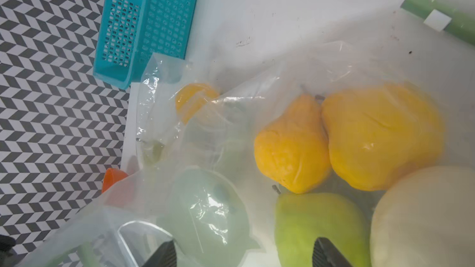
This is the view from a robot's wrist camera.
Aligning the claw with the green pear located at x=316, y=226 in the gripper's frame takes 5.7 centimetres to the right and 3.6 centimetres down.
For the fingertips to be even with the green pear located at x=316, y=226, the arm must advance 4.1 centimetres.
